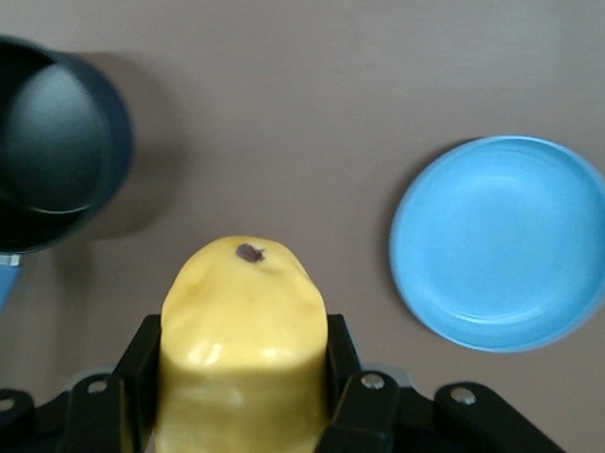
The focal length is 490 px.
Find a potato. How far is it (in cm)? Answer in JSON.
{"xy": [241, 353], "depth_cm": 11.0}
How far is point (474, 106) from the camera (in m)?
0.436
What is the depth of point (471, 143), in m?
0.420
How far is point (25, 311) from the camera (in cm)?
48.0
